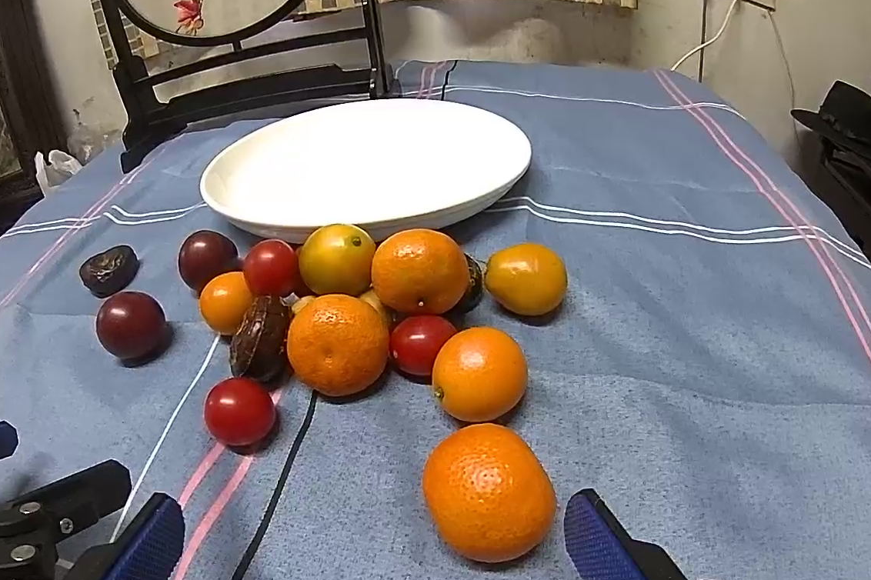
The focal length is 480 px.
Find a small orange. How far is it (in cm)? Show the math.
Location: (478, 368)
Endpoints: (432, 374), (527, 374)
Size in the image = 527 - 432 = 95 px
True size ≈ 3.7 cm
Distance from the camera = focal length * true size / size in the image = 480 * 3.7 / 95 = 18.7 cm
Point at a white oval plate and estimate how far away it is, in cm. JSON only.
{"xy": [388, 166], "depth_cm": 37.0}
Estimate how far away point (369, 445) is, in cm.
19.2
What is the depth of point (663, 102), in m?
0.444
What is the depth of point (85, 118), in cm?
130.7
